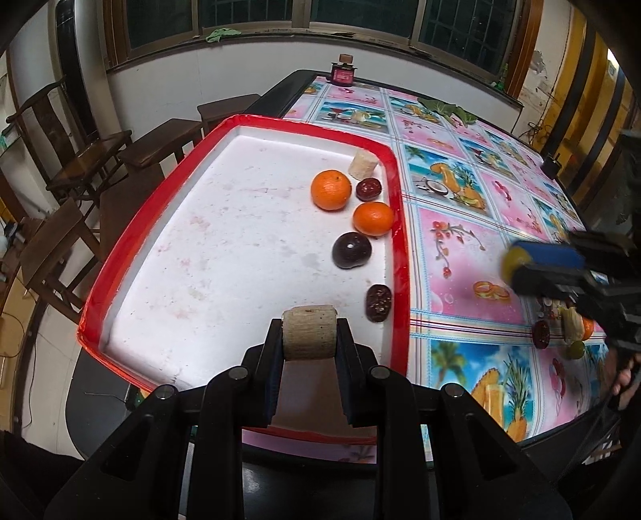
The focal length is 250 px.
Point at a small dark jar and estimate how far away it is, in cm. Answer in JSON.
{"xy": [343, 72], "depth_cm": 47.9}
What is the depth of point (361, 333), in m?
0.16
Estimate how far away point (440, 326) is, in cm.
17.2
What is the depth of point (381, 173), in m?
0.27
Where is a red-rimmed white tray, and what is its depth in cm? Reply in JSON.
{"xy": [128, 239], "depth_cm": 15.2}
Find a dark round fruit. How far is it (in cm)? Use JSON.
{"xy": [351, 249], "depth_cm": 17.5}
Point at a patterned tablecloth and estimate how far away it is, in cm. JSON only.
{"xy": [460, 239], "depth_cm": 22.8}
